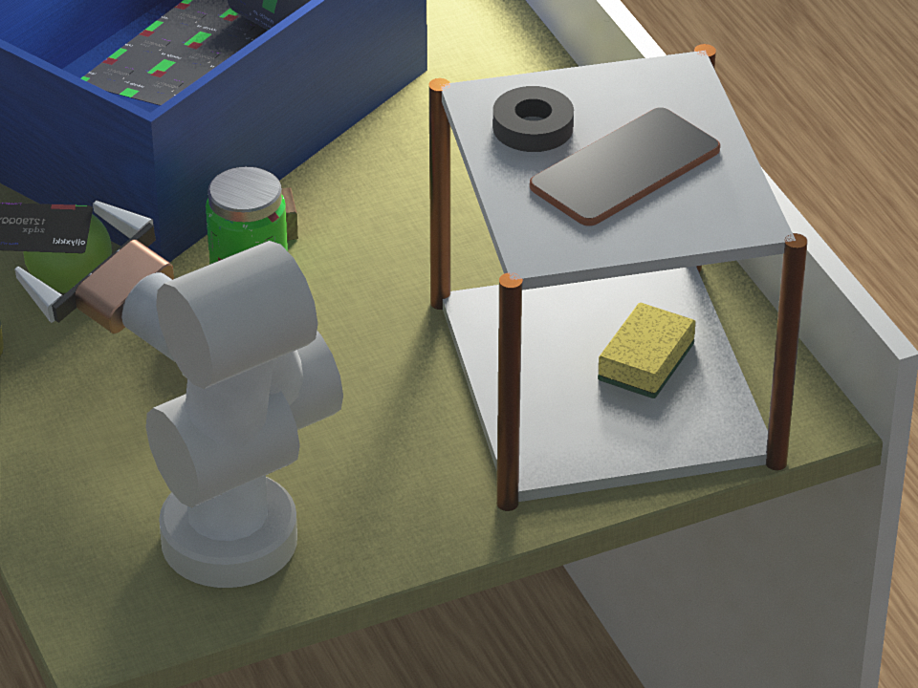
Operator: Compare the spot at (x=684, y=534) with the sponge seen at (x=646, y=350): which one is closer to the camera? Reply in plain English.
Robot: The sponge seen at (x=646, y=350) is in front.
Operator: Compare the spot at (x=494, y=666) with the jar seen at (x=244, y=212): which one is closer to the camera? Reply in plain English.
Robot: The jar seen at (x=244, y=212) is in front.
Operator: Compare the spot at (x=242, y=532) with the spot at (x=734, y=100): which one is closer to the camera? Reply in plain English.
Robot: The spot at (x=242, y=532) is in front.
